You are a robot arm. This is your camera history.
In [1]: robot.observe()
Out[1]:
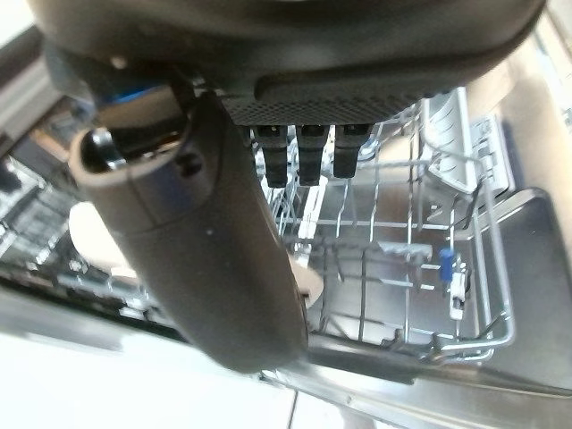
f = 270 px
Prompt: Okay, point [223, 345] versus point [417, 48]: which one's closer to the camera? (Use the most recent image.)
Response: Point [417, 48].

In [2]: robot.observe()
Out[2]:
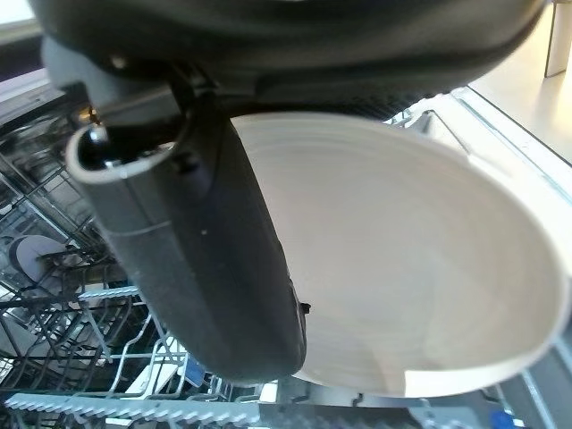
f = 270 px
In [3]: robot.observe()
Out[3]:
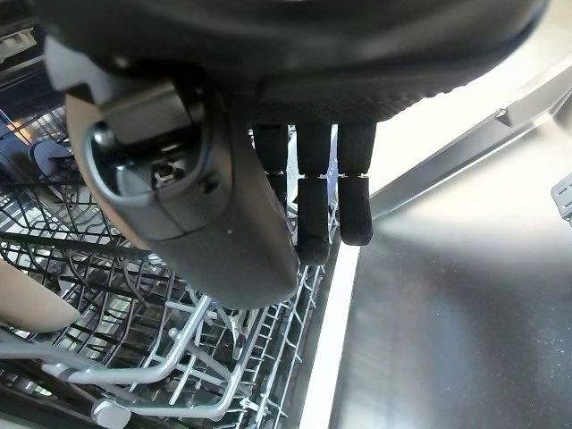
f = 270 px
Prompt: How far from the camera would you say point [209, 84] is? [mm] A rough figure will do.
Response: Around 47 mm.

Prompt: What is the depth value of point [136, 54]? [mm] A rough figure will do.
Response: Around 42 mm.

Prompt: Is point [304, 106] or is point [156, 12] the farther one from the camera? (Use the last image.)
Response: Point [304, 106].

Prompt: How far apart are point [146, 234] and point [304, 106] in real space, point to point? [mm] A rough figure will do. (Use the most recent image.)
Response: Around 46 mm.

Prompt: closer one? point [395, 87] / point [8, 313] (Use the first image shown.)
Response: Point [395, 87].

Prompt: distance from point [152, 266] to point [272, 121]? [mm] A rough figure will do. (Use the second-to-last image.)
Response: Around 47 mm.

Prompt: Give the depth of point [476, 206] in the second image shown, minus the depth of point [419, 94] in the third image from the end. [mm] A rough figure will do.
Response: 24 mm.

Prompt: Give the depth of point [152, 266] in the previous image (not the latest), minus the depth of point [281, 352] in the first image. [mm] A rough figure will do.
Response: -25 mm.

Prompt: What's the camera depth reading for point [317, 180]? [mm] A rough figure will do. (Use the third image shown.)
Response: Around 140 mm.

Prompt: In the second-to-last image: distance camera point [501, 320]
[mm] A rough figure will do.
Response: Around 116 mm.

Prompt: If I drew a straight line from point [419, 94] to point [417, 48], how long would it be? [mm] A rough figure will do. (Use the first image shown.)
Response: Around 18 mm.

